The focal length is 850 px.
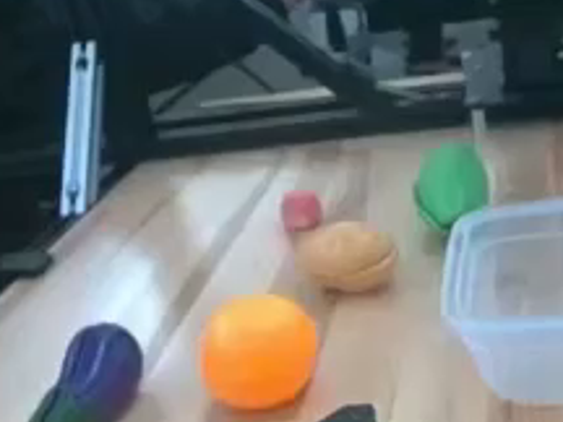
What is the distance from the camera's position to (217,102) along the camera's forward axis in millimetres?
869

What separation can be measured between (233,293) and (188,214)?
0.500 feet

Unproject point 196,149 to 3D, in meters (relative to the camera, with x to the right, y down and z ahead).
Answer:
(-0.070, -0.053, 0.813)

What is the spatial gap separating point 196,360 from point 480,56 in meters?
0.418

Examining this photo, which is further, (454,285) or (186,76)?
(186,76)

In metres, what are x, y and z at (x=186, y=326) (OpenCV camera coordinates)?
(-0.050, 0.066, 0.503)

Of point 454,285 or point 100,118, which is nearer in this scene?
point 454,285

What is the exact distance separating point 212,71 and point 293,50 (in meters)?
0.105

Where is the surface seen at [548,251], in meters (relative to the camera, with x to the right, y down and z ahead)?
(0.140, 0.020, 0.433)

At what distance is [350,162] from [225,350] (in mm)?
335

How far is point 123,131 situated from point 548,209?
47.9 cm

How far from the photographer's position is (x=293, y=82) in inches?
32.56

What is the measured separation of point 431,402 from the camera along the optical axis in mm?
378

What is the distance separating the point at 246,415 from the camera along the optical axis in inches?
16.03

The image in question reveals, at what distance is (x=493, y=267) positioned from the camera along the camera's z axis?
42.4 centimetres

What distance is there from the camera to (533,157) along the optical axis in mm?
627

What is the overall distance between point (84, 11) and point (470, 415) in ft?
1.765

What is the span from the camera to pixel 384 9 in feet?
3.746

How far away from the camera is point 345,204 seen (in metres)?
0.623

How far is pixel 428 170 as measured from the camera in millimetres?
543
